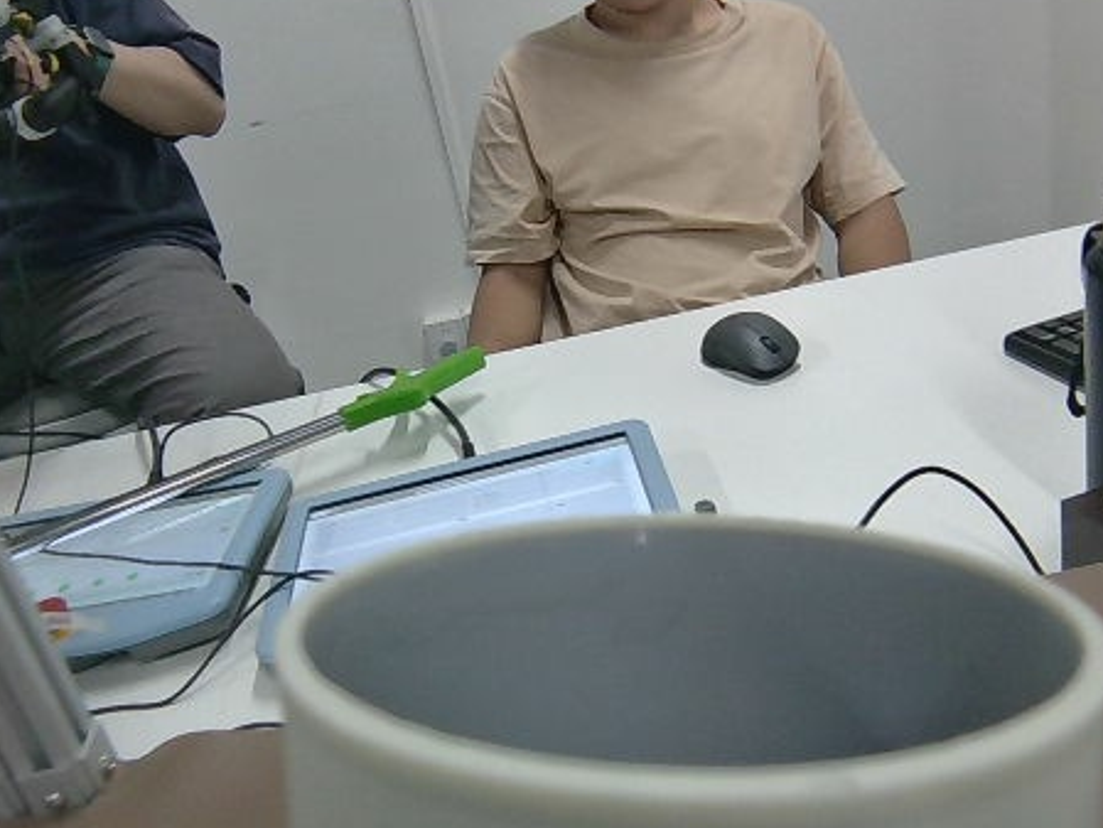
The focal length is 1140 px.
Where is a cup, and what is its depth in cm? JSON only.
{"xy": [784, 686], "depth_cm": 15.0}
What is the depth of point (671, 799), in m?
0.086
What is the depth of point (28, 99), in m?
1.119
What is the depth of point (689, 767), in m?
0.155
